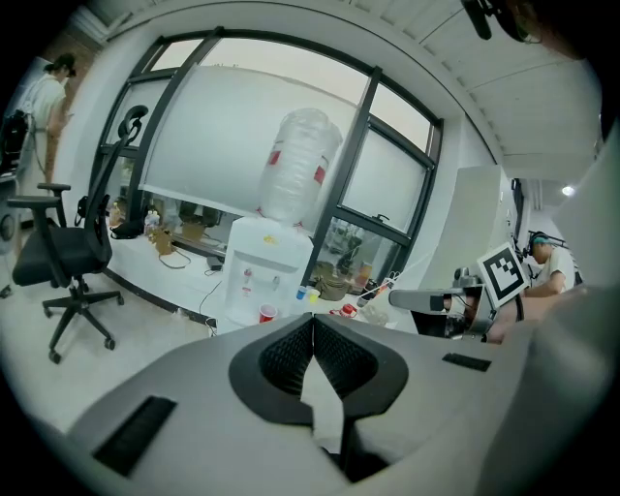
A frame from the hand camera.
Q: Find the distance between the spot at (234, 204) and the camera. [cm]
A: I'd say 103.4 cm.
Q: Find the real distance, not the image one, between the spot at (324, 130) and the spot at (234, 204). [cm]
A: About 86.2 cm apart.
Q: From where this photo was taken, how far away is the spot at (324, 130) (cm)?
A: It's about 46.5 cm away.
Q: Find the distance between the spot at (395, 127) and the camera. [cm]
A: That's 106.6 cm.
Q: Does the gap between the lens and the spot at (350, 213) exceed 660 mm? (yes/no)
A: Yes.
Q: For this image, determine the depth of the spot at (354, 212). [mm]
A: The camera is 1136 mm from the spot at (354, 212).
